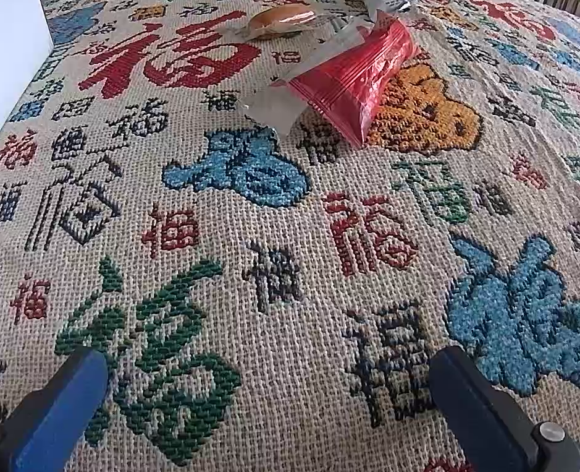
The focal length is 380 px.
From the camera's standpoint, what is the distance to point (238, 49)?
9.16 inches

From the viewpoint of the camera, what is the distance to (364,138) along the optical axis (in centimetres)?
17.6

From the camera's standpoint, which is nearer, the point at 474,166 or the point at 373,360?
the point at 373,360

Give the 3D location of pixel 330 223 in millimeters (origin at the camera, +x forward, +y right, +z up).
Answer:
(148, 16, 5)

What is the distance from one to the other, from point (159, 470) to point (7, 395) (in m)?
0.062

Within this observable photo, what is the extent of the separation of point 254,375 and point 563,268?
5.49 inches

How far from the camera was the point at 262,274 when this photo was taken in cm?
13.2

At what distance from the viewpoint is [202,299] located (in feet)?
0.411

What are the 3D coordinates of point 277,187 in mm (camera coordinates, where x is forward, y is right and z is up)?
(158, -5, 20)

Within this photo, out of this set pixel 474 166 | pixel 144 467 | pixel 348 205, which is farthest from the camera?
pixel 474 166

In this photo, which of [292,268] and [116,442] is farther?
[292,268]

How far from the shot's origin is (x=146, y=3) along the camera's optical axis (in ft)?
1.003

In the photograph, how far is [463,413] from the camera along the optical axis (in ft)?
0.281

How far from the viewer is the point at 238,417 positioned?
103mm

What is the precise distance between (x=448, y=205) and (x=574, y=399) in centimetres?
9.9

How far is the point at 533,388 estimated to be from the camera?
0.353ft

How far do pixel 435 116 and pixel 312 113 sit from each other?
0.231 feet

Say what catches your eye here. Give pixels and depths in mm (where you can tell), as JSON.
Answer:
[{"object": "clear wrapper", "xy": [277, 106]}, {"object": "patterned tablecloth", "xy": [261, 218], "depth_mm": 147}, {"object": "red snack packet", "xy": [354, 75], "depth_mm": 174}]
